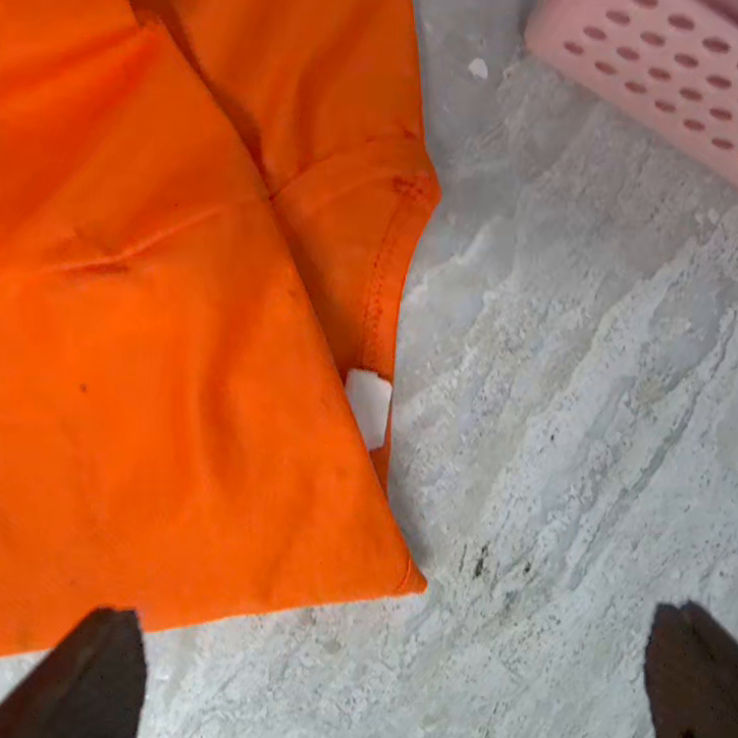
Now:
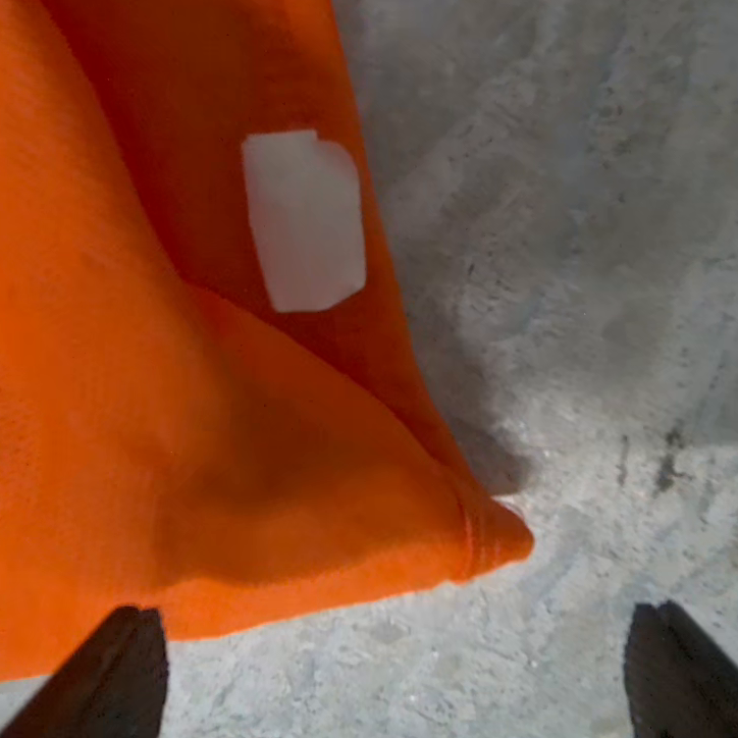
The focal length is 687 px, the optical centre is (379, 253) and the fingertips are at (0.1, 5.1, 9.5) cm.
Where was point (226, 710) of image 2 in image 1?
[224, 695]
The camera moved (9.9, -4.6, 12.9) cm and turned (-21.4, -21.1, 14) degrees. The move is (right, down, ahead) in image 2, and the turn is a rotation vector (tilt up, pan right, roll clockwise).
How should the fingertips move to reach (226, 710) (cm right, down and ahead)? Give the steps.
In image 1: (224, 695)
Lens distortion: small
Without the rotation = (224, 695) rotated by (21.4, 21.1, -14) degrees = (552, 385)
Shift in x = 552 - 226 = 326 px
Pixels from centre = 552 - 379 = 173 px
Depth = (focal length × move right - pixels from centre × move ahead) / shift = (687 × 9.9 - 173 × 12.9) / 326 = (6801.3 - 2231.7) / 326 = 4569.6 / 326 = 14.0 cm
Right of the camera ≈ -3.1 cm
Down from the camera ≈ 8.7 cm
From the fingertips = (right, down, depth) - fingertips = (-3.1, 8.7, 14.0) - (0.1, 5.1, 9.5) = (-3.2, 3.6, 4.5) cm
Between the fingers? no
